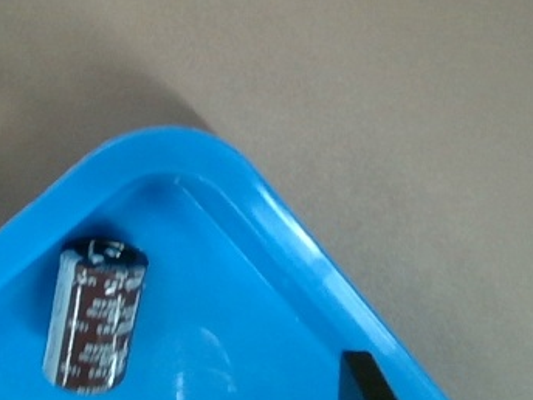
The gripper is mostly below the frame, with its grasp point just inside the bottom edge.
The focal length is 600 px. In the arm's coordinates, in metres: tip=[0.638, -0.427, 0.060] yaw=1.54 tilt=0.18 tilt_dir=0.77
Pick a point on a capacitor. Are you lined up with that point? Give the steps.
Capacitor: at (99, 272)
Going straight down, the gripper lands at: (151, 288)
Gap right in the image ~ -0.018 m
Gap up in the image ~ 0.019 m
Image right, in the arm's axes = (cos(yaw), sin(yaw)) = (cos(1.54), sin(1.54)) = (0.031, 1.000)
Image up, in the arm's axes = (-sin(yaw), cos(yaw)) = (-1.000, 0.031)
Move = gap right * image right + gap up * image up = -0.018 * (0.031, 1.000) + 0.019 * (-1.000, 0.031) = (-0.020, -0.017) m
Goal = tip + move = (0.638, -0.427) + (-0.020, -0.017) = (0.618, -0.444) m
Length of the move = sqrt((-0.020)**2 + (-0.017)**2) = 0.026 m
Lined up (within 0.02 m)? 0.026 >= 0.02, so no
